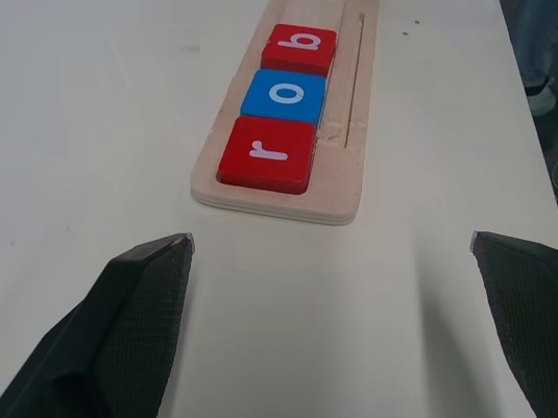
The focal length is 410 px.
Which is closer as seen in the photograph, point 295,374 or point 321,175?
point 295,374

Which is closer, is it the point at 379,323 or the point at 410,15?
the point at 379,323

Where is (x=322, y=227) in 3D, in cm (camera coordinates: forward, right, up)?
(15.5, 1.7, -0.7)

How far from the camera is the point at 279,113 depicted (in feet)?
0.567

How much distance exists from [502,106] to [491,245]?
0.455 feet

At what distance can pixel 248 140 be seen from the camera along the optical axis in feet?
0.534

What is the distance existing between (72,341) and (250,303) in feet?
0.253

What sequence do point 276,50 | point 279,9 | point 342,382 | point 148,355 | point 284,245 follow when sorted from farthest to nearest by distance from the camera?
point 279,9 → point 276,50 → point 284,245 → point 342,382 → point 148,355

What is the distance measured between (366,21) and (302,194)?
0.136 metres

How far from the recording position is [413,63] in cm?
22.0

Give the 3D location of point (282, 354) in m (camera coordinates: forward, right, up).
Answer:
(0.127, 0.001, -0.045)

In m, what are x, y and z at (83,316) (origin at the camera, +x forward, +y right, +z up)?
(0.067, -0.031, -0.017)

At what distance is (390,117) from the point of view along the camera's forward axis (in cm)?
19.4

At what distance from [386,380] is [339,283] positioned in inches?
1.36

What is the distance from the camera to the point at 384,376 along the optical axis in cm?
12.3

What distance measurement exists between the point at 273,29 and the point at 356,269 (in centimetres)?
13.8

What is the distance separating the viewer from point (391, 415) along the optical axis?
0.382ft

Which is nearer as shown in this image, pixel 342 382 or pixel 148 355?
pixel 148 355

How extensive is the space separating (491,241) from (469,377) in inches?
2.07

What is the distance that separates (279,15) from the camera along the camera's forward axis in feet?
0.777

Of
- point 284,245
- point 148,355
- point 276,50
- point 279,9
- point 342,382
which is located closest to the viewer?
point 148,355

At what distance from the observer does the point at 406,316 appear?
0.440 ft

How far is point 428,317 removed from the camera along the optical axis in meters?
0.134
